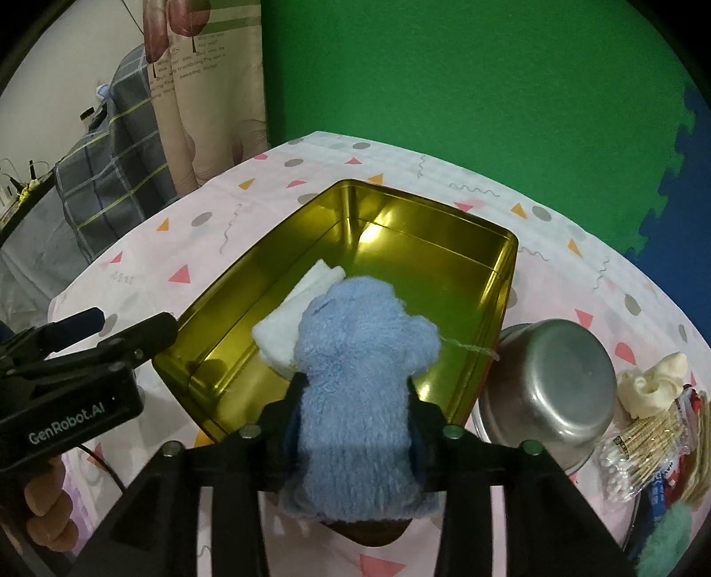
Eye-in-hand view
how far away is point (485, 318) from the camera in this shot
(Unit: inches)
About 7.6 in.
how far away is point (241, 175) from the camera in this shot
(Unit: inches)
About 14.9 in.
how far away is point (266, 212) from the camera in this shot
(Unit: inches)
About 11.7 in.
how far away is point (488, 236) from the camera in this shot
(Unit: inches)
About 8.1 in.
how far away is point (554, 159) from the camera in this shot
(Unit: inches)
About 9.8 in.
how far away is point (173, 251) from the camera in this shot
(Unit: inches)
About 10.7 in.
